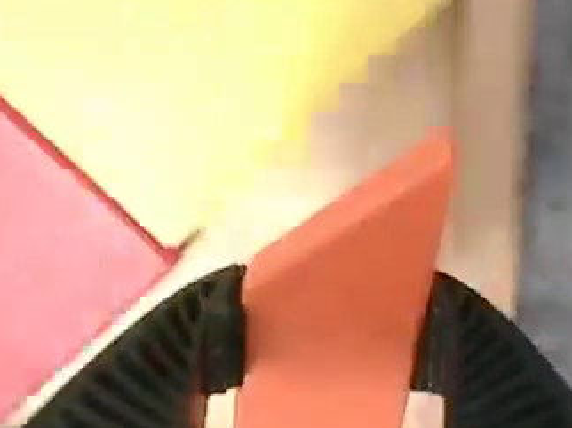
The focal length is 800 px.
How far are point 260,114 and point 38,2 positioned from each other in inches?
1.59

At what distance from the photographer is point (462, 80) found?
0.13 meters

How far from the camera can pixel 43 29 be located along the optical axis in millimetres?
136

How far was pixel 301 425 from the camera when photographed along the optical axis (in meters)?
0.13

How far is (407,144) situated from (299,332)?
41mm

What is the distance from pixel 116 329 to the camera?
159 mm

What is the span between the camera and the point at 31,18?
0.445 feet

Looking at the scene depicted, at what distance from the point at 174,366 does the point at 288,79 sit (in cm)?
5.3

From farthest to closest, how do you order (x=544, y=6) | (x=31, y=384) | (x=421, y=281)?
1. (x=31, y=384)
2. (x=544, y=6)
3. (x=421, y=281)

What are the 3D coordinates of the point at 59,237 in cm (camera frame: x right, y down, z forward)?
(-4.1, 0.4, 15.0)

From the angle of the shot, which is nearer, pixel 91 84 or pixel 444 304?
pixel 444 304

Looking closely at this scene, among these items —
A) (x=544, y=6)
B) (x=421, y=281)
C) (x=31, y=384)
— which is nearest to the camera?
(x=421, y=281)

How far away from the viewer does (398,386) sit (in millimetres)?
123

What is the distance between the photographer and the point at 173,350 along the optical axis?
108 mm

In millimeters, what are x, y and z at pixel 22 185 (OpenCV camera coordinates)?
(-46, -5, 147)

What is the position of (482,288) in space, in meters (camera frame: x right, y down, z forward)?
(0.036, 0.014, 0.146)

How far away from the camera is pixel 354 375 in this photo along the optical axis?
12.2cm

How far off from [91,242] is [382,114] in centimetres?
5.8

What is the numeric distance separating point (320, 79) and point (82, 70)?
4.0 cm

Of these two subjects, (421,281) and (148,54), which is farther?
(148,54)

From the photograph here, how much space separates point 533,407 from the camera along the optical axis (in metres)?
0.10

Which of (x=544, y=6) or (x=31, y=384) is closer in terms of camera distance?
(x=544, y=6)

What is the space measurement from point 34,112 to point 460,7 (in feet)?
0.25
